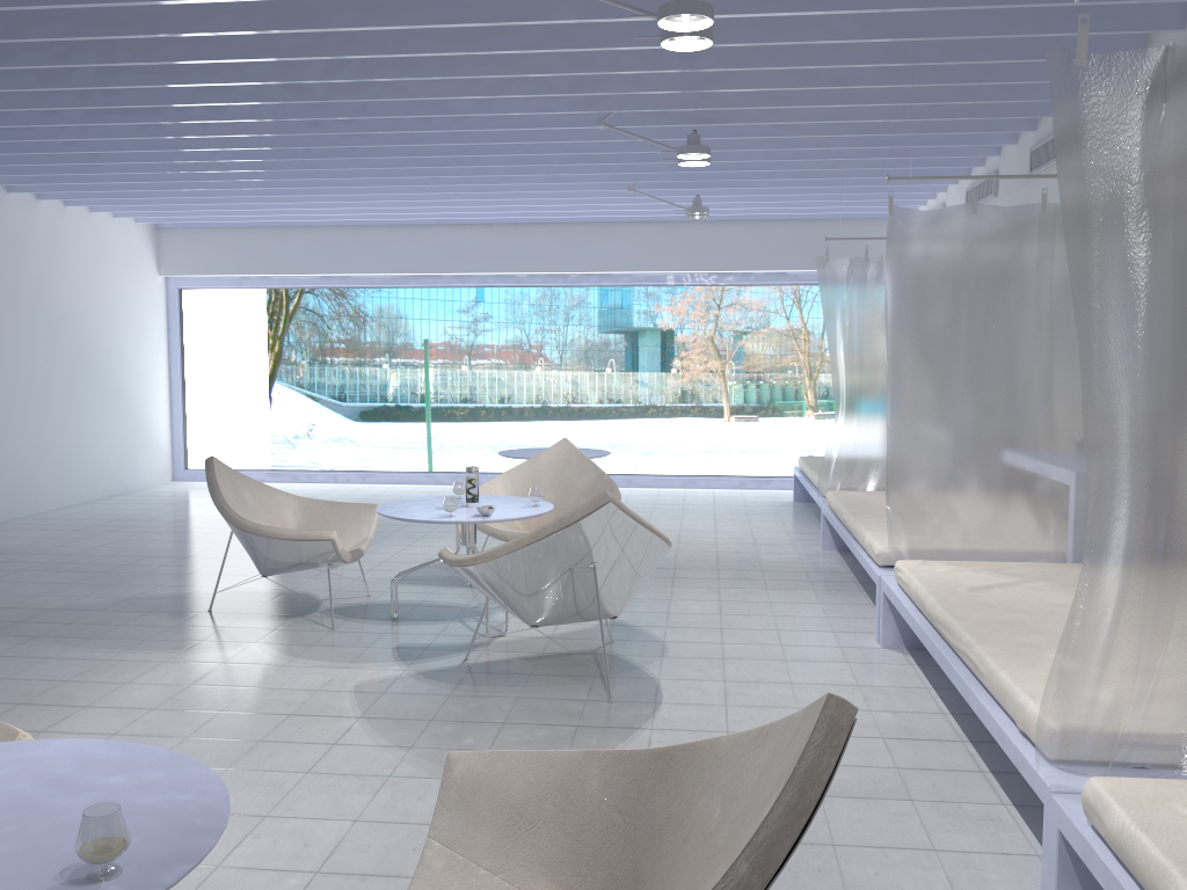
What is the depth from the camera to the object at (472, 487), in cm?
481.4
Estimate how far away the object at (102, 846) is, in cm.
139.3
